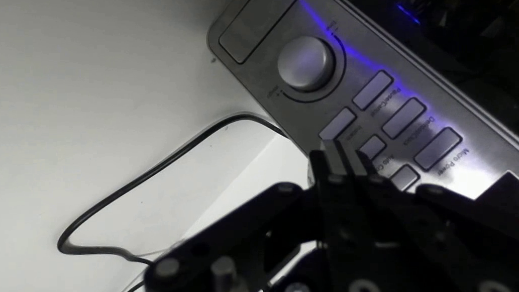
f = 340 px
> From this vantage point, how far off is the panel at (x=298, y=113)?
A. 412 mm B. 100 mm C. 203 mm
C
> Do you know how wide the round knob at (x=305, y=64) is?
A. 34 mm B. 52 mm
A
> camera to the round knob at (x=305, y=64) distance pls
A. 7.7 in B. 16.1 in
A
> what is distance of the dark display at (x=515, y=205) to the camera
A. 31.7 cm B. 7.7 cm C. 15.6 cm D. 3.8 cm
C
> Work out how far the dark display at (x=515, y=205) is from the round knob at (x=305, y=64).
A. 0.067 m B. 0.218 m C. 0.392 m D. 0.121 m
D
